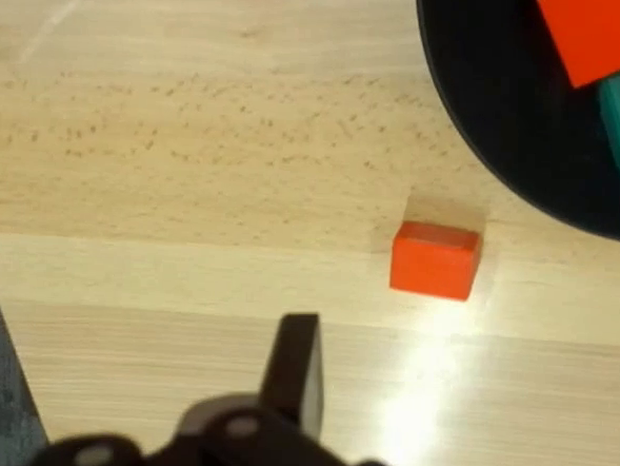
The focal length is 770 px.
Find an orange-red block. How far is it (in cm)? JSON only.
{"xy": [438, 251], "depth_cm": 34.6}
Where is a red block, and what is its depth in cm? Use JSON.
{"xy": [601, 12], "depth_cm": 27.4}
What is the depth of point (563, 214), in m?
0.271
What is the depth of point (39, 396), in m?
0.475
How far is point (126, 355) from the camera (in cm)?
44.4
